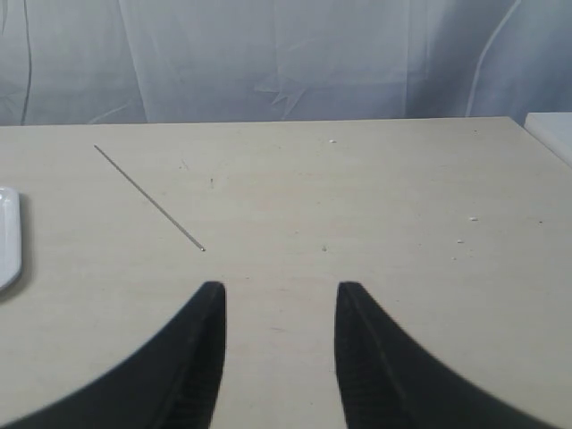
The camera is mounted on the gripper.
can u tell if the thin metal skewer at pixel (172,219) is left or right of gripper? The answer is left.
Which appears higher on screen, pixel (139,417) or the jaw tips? The jaw tips are higher in the image.
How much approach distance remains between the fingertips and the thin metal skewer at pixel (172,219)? Something like 32.5 centimetres.
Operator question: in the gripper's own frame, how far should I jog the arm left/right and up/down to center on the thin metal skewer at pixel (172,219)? You'd move 11.4 centimetres left and 11.2 centimetres down.
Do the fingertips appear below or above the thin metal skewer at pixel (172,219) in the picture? The fingertips appear below the thin metal skewer at pixel (172,219) in the picture.
